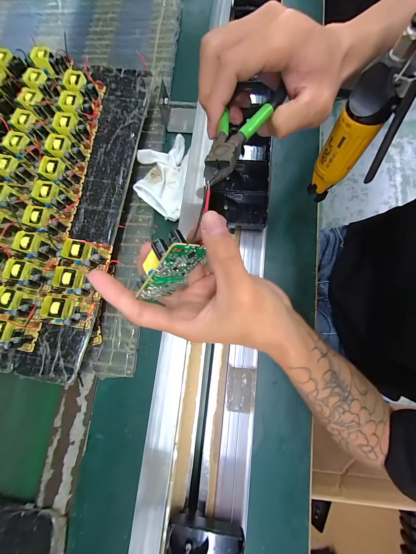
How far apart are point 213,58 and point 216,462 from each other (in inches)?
14.30

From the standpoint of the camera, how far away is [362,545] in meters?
0.542

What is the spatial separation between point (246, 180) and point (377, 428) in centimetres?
31.1

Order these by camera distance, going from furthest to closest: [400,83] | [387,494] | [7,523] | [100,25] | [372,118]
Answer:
[100,25], [387,494], [7,523], [372,118], [400,83]

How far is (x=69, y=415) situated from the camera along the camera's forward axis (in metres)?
0.290

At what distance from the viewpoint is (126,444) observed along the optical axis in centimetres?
28.7

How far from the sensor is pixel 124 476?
28.4 centimetres

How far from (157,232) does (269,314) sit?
0.800 feet

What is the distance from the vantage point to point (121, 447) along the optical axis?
28.7cm

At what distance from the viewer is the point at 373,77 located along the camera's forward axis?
0.148m

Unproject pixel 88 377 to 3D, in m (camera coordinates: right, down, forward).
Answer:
(-0.164, 0.138, 0.298)

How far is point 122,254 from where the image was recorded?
32.5 centimetres

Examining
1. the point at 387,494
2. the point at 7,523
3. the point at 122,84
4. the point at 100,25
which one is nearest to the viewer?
the point at 7,523

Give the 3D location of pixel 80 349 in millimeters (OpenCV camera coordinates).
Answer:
(-157, 90, 269)

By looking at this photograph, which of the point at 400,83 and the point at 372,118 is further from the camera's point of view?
the point at 372,118

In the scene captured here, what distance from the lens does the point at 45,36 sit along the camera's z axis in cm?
41.4

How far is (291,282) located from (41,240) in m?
0.342

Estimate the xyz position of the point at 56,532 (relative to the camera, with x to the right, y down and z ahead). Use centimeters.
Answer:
(-18.3, 30.8, 26.2)

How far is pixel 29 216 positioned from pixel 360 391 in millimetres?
447

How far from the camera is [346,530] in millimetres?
560

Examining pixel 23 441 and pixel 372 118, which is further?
pixel 23 441

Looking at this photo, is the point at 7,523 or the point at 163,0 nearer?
the point at 7,523

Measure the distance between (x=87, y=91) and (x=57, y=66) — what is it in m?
0.082
